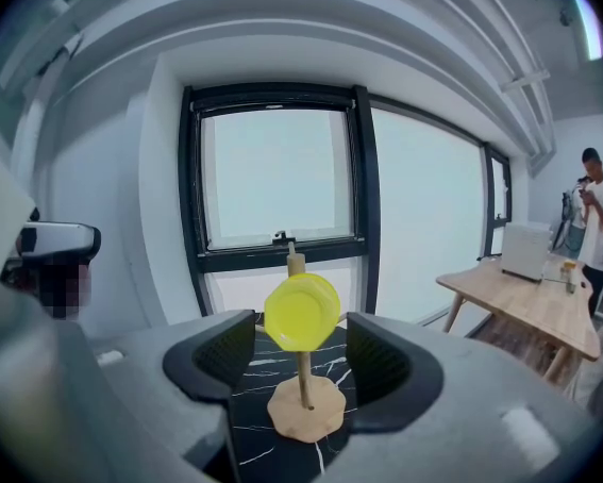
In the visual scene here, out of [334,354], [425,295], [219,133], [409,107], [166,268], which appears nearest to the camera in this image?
[334,354]

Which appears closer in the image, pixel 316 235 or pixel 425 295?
pixel 316 235

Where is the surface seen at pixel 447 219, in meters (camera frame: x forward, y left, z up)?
(1.023, -1.176, 0.159)

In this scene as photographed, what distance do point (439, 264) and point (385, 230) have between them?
707mm

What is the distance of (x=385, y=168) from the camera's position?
845mm

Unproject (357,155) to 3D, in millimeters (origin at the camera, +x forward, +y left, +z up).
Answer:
(747, -297, 446)

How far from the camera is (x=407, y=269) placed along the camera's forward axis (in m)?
1.007

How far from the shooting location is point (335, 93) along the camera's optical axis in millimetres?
662

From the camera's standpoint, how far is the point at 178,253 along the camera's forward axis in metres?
0.585

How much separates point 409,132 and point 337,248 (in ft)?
3.152

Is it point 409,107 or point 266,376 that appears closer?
point 266,376

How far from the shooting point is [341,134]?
30.69 inches

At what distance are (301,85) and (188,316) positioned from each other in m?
1.256

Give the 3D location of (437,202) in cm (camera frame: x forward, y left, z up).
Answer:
(97.3, -102.8, 27.9)

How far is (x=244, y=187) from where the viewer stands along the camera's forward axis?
757mm

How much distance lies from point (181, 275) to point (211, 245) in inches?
8.62

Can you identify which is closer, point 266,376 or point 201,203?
point 266,376

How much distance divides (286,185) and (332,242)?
0.380 metres

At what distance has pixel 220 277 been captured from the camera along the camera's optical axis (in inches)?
31.24

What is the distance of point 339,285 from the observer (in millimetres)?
937

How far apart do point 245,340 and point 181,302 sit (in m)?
0.700

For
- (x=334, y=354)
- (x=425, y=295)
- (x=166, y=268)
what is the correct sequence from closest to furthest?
(x=334, y=354)
(x=166, y=268)
(x=425, y=295)

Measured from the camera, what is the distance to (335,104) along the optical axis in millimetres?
665
